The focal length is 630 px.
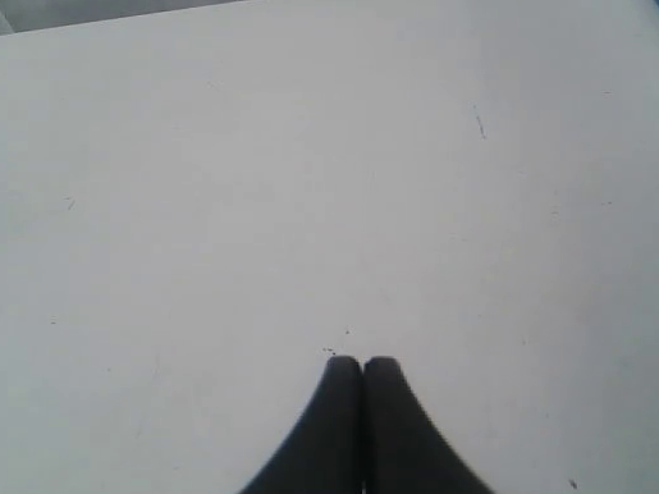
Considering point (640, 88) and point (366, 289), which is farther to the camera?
point (640, 88)

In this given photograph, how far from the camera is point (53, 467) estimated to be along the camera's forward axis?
0.357 metres

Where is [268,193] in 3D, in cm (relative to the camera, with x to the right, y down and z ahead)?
(-4.6, -4.0, 47.7)

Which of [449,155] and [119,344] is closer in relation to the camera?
[119,344]

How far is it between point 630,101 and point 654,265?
0.530 ft

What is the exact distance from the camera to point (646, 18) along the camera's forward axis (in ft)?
1.776

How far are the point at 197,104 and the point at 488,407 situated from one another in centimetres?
37.6

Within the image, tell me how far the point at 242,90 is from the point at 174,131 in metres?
0.073

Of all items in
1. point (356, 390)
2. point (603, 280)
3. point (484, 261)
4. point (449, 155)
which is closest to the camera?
point (356, 390)

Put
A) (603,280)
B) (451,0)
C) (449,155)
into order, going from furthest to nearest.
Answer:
(451,0), (449,155), (603,280)

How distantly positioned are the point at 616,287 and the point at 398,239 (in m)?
0.138

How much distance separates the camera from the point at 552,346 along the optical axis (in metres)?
0.353

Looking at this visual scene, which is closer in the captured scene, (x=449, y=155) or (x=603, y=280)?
(x=603, y=280)

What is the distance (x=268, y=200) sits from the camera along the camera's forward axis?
1.553 feet

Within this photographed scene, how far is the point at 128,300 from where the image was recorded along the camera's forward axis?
431mm

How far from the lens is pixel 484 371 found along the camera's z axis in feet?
1.148

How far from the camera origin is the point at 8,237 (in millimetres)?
493

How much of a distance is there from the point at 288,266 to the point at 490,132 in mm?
190

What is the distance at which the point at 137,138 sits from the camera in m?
0.551

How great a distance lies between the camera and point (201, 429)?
358 millimetres

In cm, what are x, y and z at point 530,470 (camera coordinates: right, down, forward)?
(9.9, 11.0, 31.0)

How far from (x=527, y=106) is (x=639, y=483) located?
296 mm

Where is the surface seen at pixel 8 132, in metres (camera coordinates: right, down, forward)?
(-0.291, -0.104, 0.588)
